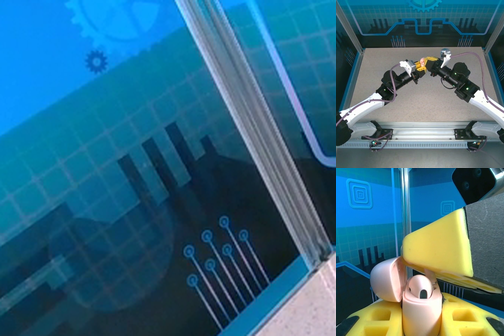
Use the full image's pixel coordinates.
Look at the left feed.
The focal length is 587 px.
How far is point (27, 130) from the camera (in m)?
0.71
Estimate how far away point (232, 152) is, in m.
0.89
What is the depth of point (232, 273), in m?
0.89
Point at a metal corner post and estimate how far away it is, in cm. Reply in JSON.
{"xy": [211, 66], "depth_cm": 85.7}
